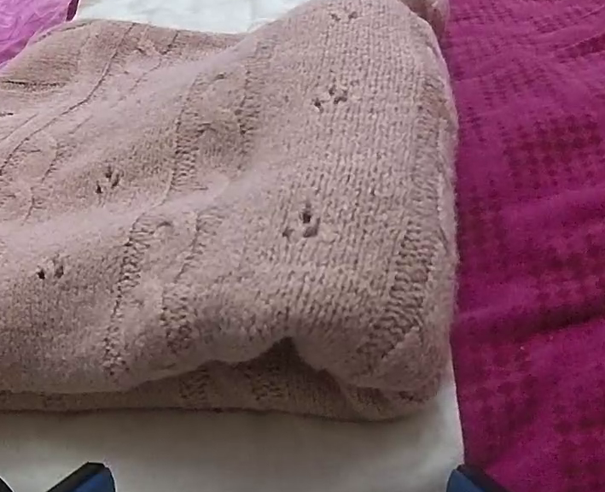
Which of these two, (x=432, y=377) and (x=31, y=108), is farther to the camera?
(x=31, y=108)

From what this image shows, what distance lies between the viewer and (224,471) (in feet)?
0.54

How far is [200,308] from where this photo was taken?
0.14 meters

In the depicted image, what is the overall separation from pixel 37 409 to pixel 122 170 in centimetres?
8.4

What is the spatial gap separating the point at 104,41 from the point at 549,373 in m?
0.26

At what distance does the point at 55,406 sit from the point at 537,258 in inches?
6.15

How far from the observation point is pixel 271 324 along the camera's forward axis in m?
0.14

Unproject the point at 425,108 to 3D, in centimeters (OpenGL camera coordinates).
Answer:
(3.5, 4.0, -17.8)

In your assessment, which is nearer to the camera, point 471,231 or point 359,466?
point 359,466

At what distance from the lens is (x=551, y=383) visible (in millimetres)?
159

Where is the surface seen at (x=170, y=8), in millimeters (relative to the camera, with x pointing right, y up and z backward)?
(-101, 189, -470)

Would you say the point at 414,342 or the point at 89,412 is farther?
the point at 89,412

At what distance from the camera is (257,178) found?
0.545ft

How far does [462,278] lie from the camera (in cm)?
18.9

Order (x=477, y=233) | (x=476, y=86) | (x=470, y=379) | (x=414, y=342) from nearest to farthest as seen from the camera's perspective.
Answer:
1. (x=414, y=342)
2. (x=470, y=379)
3. (x=477, y=233)
4. (x=476, y=86)

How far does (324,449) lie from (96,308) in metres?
0.07

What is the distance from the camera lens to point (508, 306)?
0.583ft

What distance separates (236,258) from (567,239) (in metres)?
0.10

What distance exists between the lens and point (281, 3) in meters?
0.41

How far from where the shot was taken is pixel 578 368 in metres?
0.16

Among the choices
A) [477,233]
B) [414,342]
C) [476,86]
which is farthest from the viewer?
[476,86]

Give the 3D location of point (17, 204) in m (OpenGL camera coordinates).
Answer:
(-0.103, 0.017, -0.217)

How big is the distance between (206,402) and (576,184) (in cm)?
13.8
